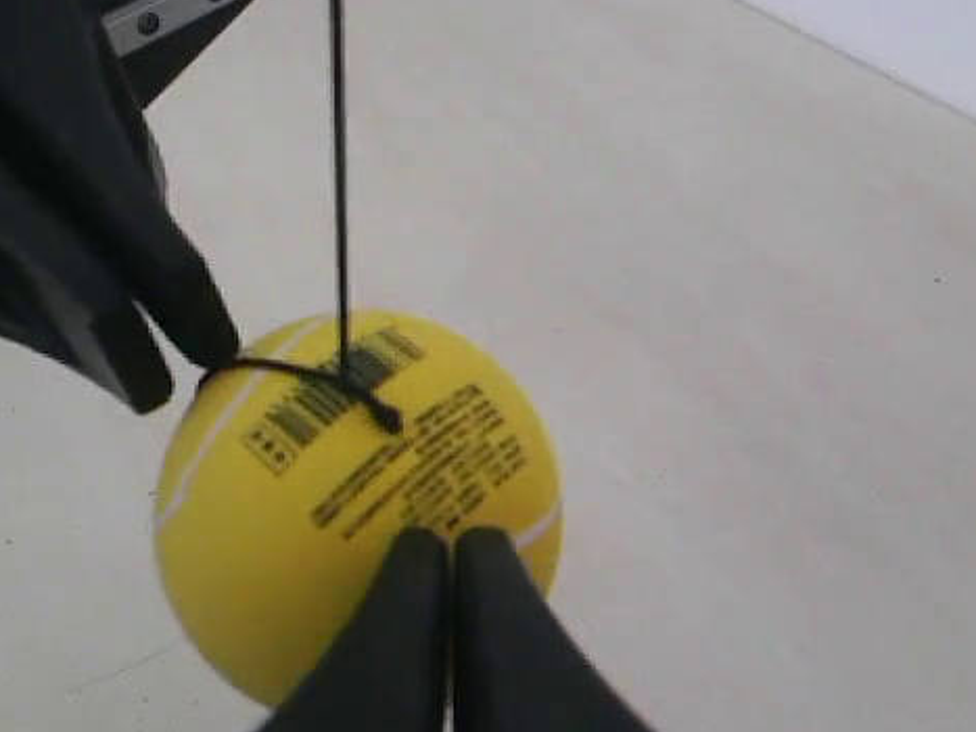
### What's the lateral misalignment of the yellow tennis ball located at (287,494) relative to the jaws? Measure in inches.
0.8 in left

